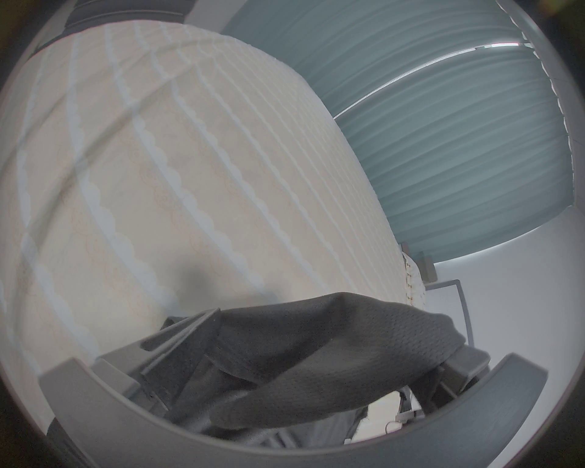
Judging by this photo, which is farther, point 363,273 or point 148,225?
point 363,273

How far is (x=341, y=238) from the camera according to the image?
36.1cm

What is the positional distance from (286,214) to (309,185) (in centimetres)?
12.0

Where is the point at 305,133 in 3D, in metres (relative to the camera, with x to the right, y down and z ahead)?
(0.039, -0.291, 0.410)

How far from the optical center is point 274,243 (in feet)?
0.685

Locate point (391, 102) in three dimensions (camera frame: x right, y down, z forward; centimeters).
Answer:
(73.4, -96.8, 82.1)

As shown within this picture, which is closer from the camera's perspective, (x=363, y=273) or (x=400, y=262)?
(x=363, y=273)

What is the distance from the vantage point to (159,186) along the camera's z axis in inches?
4.79

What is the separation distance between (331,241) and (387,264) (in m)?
0.501

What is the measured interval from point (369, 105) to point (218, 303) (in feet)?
4.761

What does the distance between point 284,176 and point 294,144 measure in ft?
0.409

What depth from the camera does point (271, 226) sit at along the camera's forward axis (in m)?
0.214

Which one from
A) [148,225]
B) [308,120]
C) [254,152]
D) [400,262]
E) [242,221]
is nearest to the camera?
[148,225]

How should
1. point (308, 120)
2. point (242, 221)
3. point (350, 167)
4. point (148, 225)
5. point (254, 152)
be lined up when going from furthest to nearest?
point (350, 167) → point (308, 120) → point (254, 152) → point (242, 221) → point (148, 225)

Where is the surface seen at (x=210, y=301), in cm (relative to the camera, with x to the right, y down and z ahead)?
(-7.6, 6.2, 13.0)

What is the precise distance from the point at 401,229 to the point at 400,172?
0.557 m

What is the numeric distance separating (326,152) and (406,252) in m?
1.444

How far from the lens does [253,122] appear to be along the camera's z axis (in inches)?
9.98

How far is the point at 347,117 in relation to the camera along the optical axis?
1.034 metres

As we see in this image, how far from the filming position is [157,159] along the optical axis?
0.404 feet

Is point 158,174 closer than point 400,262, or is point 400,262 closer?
point 158,174

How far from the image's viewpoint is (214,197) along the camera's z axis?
164 millimetres

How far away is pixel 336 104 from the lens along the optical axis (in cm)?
100.6
